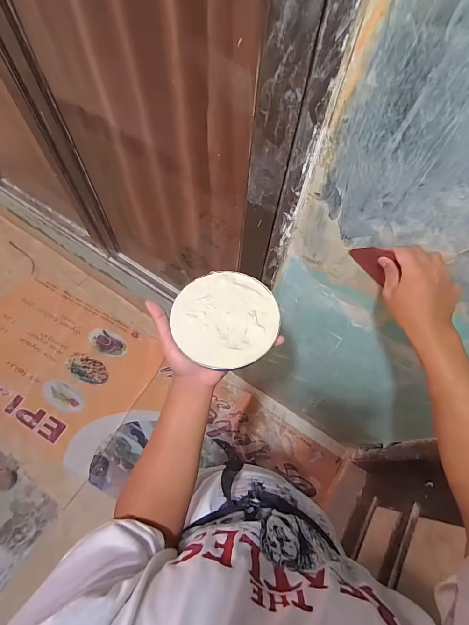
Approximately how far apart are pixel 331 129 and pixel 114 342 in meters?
1.43

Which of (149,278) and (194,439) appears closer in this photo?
(194,439)

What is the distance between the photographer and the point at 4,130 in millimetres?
1231

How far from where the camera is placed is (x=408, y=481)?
1.15 m

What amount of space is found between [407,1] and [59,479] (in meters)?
1.65

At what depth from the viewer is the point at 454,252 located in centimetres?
43.2

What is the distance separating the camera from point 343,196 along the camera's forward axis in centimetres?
46.9

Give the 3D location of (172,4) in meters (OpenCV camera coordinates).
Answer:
(-0.123, -0.607, 0.610)

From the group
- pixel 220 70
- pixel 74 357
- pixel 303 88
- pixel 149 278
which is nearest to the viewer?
pixel 303 88

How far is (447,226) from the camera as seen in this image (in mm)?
412

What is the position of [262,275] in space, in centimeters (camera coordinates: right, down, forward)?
(6.9, -9.2, 76.9)

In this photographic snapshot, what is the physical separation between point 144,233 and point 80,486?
1094 millimetres

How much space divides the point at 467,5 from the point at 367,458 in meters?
1.31

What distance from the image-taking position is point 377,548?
0.98 m

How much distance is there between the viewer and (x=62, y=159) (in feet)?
3.03

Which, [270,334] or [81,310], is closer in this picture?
[270,334]

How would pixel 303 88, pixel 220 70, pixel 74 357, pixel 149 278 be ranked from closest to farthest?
1. pixel 303 88
2. pixel 220 70
3. pixel 149 278
4. pixel 74 357

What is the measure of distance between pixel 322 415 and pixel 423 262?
112.2 centimetres

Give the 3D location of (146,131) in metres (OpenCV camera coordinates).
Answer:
(-0.290, -0.600, 1.022)

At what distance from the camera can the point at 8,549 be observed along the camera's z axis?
1.15m

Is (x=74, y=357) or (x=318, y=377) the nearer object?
(x=318, y=377)

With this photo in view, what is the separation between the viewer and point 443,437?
39.5cm

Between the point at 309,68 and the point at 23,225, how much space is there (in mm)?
1864
